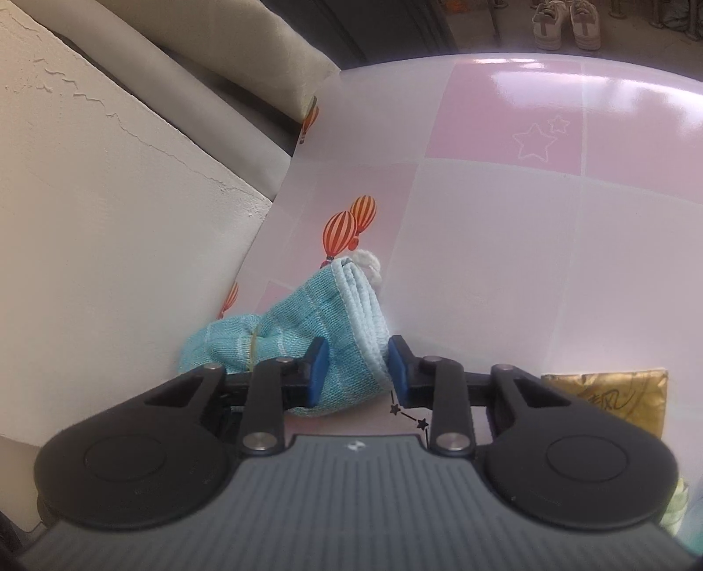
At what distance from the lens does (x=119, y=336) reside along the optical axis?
16.0 centimetres

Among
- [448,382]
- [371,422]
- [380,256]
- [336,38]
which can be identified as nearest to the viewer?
[448,382]

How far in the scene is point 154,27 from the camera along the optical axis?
5.91 inches

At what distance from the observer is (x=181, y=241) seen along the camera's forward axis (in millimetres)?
182

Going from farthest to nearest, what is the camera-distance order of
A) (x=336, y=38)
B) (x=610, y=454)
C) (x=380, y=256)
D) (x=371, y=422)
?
(x=336, y=38), (x=380, y=256), (x=371, y=422), (x=610, y=454)

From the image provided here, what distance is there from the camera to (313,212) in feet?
0.677

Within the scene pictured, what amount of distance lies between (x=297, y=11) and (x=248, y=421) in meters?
0.370

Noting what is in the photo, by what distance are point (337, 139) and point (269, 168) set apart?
5.9cm

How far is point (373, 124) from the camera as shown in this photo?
208 mm

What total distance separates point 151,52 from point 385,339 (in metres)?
0.235

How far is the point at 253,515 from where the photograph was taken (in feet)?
0.124

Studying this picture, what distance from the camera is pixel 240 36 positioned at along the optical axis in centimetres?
18.3

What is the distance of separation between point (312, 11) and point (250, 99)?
14.9cm

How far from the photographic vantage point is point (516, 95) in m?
0.155

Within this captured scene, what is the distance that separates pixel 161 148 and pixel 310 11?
0.818 ft

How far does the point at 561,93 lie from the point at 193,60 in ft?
0.837

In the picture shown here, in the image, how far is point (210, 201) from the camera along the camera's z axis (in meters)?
0.191

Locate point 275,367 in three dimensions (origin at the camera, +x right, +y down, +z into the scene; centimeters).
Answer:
(-2.4, 2.8, 8.9)

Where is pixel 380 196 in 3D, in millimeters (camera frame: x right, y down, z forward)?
(13, -42, 184)

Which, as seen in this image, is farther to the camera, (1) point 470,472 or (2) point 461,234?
(2) point 461,234

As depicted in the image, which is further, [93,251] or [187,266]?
[187,266]

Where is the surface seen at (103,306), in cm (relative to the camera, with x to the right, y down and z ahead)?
(-14.9, 2.1, 14.8)

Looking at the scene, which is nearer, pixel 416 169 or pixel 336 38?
pixel 416 169
